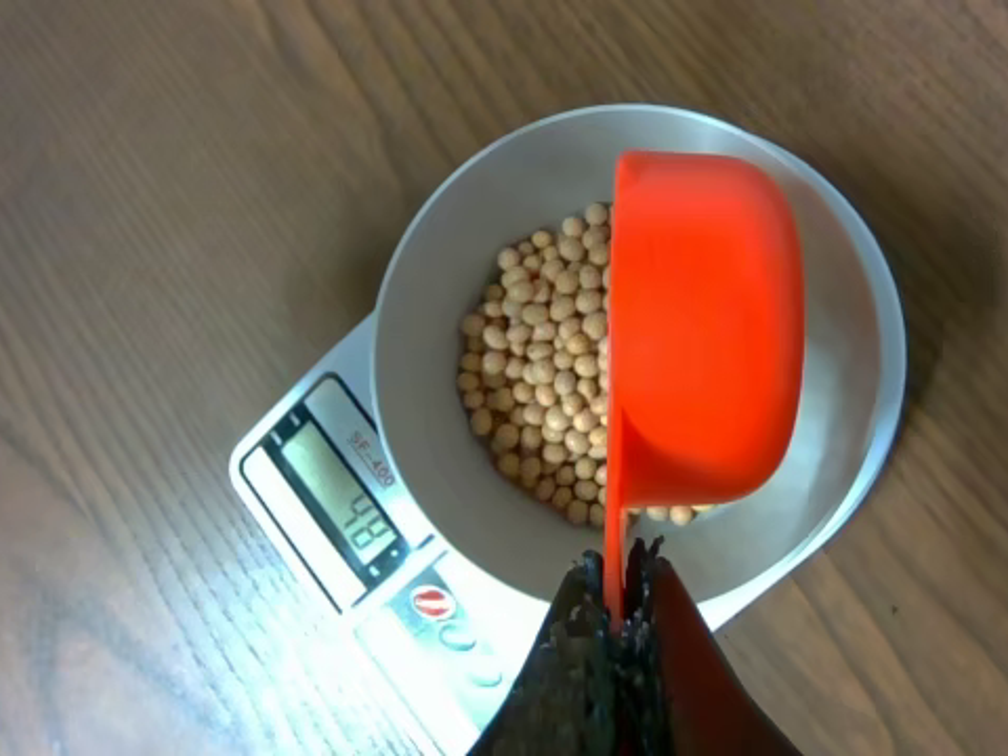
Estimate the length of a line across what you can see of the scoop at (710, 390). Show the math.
Actual size ≈ 2.5 cm
Opposite edges: (612, 388), (796, 393)
Apparent size = √((796 - 612)² + (393 - 388)²) = 184 px
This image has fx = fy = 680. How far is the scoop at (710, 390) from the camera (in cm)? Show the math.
Distance = focal length · actual size / apparent size = 680 · 2.5 / 184 = 9.2 cm
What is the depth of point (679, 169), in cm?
9.9
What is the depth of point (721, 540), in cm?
17.2
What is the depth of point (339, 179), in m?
0.261
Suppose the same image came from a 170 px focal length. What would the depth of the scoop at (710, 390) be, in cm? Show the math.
Distance = focal length · actual size / apparent size = 170 · 2.5 / 184 = 2.3 cm
